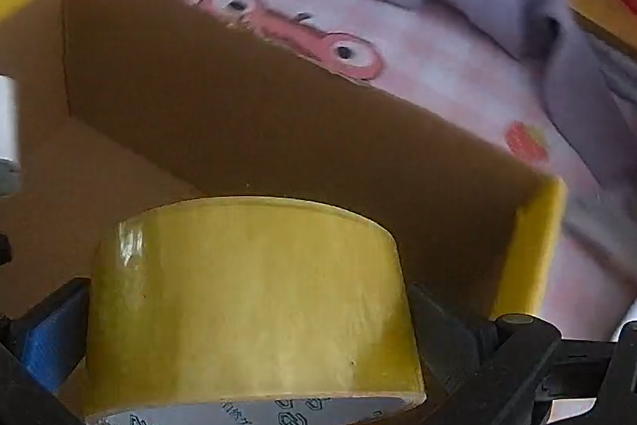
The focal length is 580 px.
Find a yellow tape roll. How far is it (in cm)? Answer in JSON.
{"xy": [232, 314], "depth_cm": 9.9}
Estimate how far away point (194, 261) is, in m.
0.10
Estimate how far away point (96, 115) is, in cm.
31.5
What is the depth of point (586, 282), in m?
0.30
